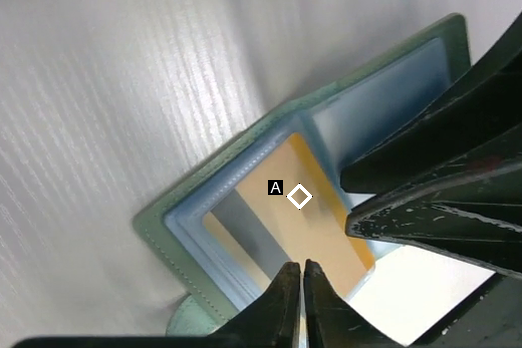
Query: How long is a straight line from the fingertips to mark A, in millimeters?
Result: about 36 mm
